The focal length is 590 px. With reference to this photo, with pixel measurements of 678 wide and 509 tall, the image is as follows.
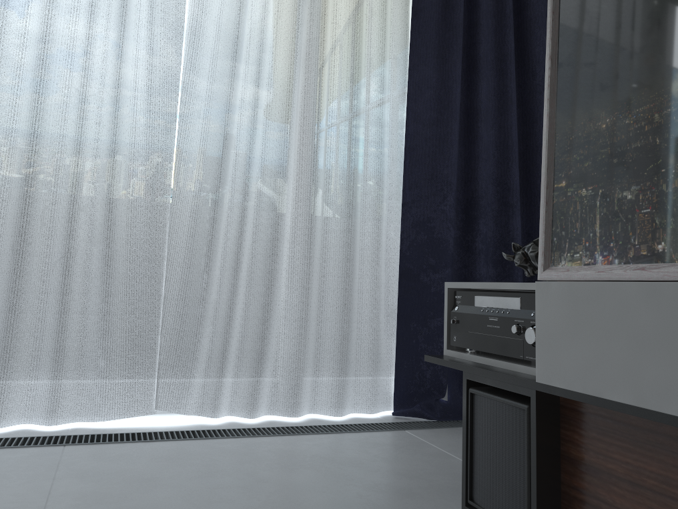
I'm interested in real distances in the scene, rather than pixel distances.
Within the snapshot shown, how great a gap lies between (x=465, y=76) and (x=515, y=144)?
37 centimetres

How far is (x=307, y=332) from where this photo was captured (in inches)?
86.9

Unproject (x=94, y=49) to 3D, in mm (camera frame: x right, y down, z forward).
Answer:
(-847, -706, 1984)

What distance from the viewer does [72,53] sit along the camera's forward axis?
1996mm

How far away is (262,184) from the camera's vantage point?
2.22m

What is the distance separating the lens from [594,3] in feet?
3.52

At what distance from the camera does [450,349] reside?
5.07 feet

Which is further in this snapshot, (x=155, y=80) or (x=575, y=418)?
(x=155, y=80)

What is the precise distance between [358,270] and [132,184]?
898mm

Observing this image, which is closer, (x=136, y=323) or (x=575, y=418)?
(x=575, y=418)

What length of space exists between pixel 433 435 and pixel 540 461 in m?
0.95

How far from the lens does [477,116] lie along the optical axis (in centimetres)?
249

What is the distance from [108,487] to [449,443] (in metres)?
1.04

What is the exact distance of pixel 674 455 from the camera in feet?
3.01

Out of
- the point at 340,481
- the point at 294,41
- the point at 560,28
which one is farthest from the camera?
the point at 294,41

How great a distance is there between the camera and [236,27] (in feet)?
6.91

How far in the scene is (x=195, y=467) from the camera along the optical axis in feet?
5.19

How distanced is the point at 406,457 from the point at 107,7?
1.80m

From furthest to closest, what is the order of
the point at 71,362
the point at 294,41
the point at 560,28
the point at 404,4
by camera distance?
the point at 404,4 > the point at 294,41 > the point at 71,362 > the point at 560,28

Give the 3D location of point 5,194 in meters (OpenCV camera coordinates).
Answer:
(-1.09, -0.20, 1.91)

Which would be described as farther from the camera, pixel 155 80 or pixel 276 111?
pixel 276 111

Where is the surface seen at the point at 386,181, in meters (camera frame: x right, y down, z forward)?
(0.19, -0.30, 2.39)

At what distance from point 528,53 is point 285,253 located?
1.45 metres
